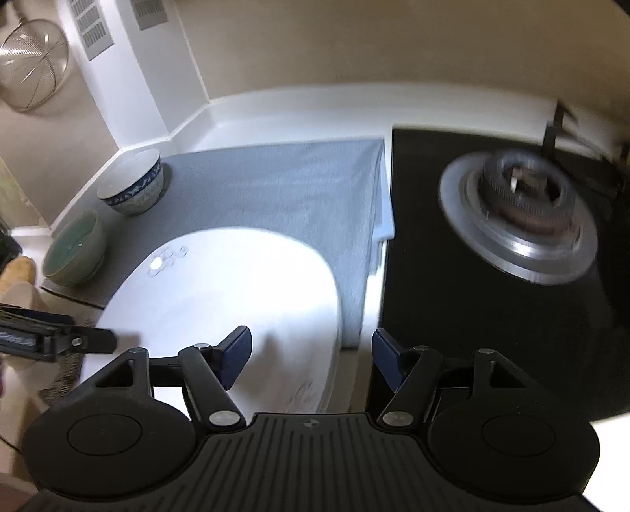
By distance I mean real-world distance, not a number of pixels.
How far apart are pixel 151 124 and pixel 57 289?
32.4cm

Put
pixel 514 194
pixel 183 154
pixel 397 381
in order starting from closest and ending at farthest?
pixel 397 381 < pixel 514 194 < pixel 183 154

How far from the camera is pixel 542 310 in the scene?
0.177 meters

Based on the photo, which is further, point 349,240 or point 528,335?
point 349,240

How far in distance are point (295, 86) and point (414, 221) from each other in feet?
1.237

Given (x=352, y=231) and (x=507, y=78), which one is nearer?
(x=352, y=231)

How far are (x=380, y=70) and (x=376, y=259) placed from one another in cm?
37.8

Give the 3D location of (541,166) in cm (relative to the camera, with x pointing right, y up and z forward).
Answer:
(26.6, 10.6, 23.7)

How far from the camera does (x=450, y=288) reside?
0.211 m

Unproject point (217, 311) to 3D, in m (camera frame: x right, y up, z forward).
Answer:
(-0.071, -0.041, 0.222)

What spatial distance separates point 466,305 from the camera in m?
0.199

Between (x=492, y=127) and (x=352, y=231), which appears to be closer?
(x=352, y=231)

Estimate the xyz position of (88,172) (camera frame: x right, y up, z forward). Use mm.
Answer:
(-414, 166, 418)

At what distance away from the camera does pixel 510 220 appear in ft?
0.747

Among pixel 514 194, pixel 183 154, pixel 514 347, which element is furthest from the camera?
pixel 183 154

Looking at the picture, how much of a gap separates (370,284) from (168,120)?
44.9cm

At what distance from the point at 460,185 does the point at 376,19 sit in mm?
321

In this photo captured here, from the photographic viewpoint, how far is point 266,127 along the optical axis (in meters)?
0.482

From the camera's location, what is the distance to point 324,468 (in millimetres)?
42

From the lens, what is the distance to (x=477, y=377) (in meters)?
0.067

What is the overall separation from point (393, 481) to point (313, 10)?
1.805ft

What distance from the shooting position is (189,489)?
0.034 metres

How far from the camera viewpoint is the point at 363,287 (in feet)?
0.754
